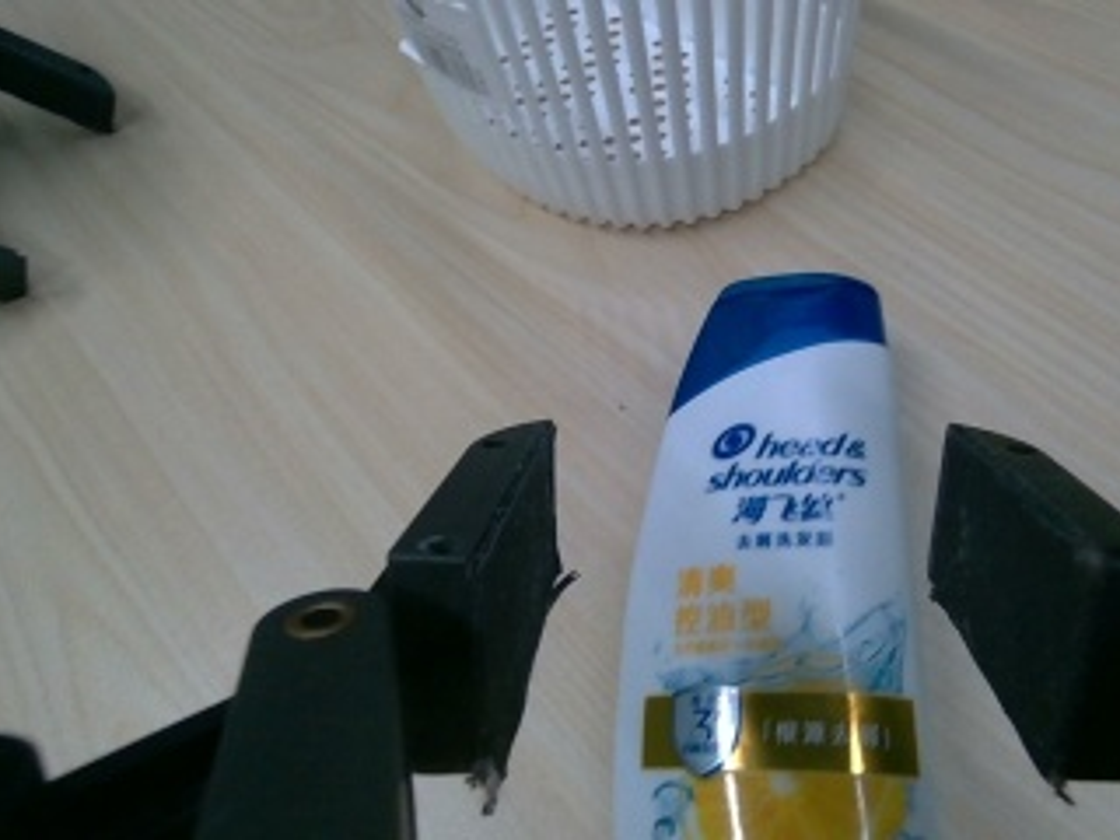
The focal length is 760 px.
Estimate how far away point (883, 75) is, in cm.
26.3
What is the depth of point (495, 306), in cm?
23.2
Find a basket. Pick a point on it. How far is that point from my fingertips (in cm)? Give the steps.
Where the fingertips would meet: pixel (730, 478), depth ≈ 11.2 cm
Basket: pixel (642, 110), depth ≈ 19.4 cm
Forward = object depth - fingertip depth = 19.4 - 11.2 = 8.2 cm
Right of the fingertips ≈ -1.6 cm
Down from the fingertips ≈ -8.8 cm
Total distance = √(forward² + right² + down²) = √(8.2² + (-1.6)² + (-8.8)²) = 12.1 cm
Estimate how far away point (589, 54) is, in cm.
18.4
